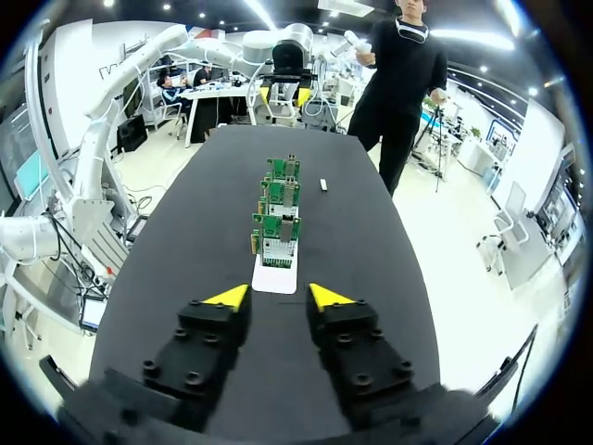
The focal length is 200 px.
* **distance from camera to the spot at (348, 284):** 34cm
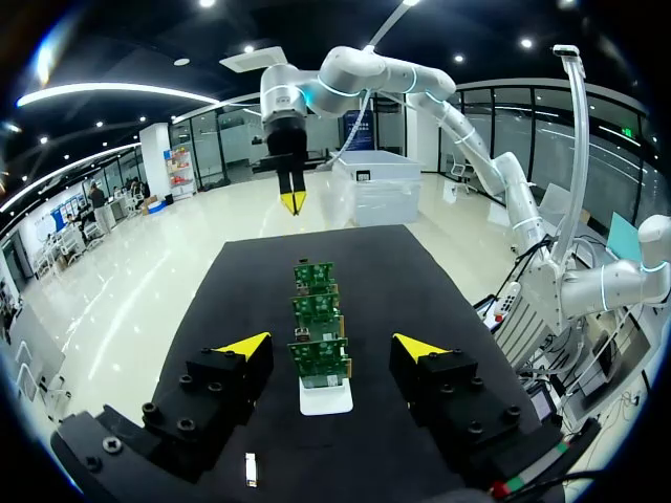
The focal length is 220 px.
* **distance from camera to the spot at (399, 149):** 509cm
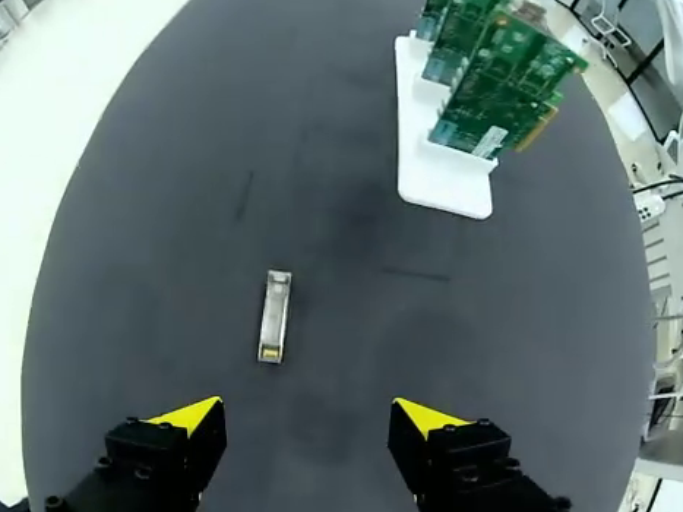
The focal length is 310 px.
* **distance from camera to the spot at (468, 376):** 19cm
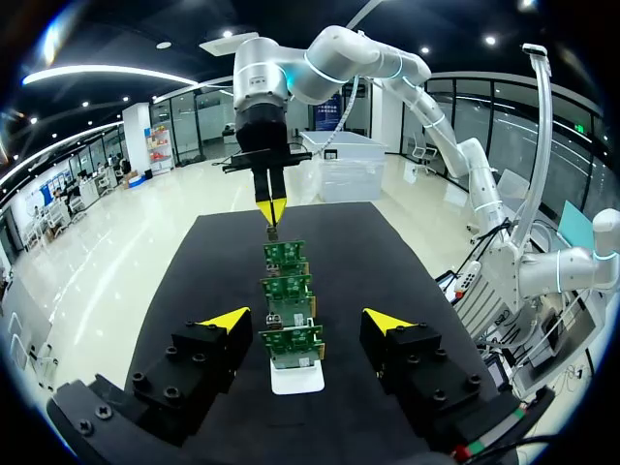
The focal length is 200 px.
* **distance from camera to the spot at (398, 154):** 508cm
